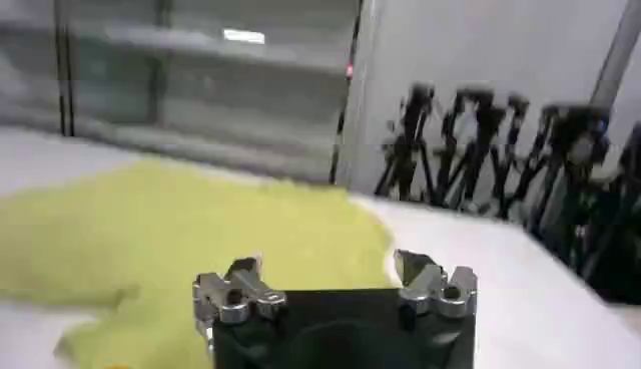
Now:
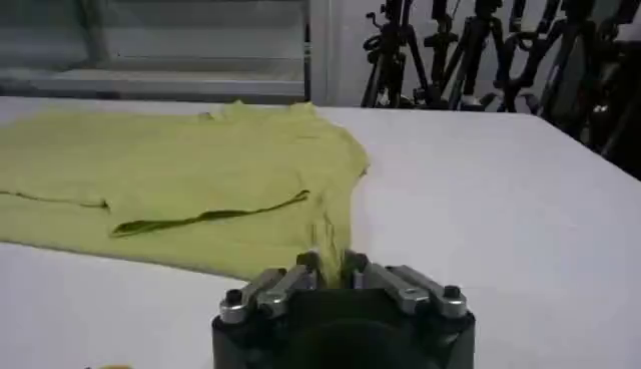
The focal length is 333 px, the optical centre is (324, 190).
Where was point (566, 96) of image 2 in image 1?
[551, 215]
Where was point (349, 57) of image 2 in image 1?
[367, 153]
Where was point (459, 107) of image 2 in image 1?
[459, 209]
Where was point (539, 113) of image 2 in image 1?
[528, 226]
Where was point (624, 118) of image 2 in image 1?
[600, 242]
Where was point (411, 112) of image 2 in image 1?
[419, 206]
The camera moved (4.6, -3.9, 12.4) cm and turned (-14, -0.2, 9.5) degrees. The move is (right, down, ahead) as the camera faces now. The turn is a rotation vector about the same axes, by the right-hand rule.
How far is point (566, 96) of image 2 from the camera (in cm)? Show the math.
Match in image 1: (551, 215)
Lens distortion: small
Corrected for the turn = (551, 215) rotated by (14, 0.2, -9.5) degrees = (553, 94)
Disparity in x = 553 - 566 = -13 px
Pixels from centre = 553 - 324 = 229 px
Depth = (focal length * move right - pixels from centre * move ahead) / disparity = (333 * 4.6 - 229 * 12.4) / (-13) = (1531.8 - 2839.6) / (-13) = -1307.8 / (-13) = 100.6 cm
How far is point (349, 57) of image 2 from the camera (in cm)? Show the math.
Match in image 1: (367, 153)
Lens distortion: small
Corrected for the turn = (367, 153) rotated by (14, 0.2, -9.5) degrees = (357, 60)
Disparity in x = 357 - 349 = 8 px, too small to triangulate
Depth ≈ 135.0 cm
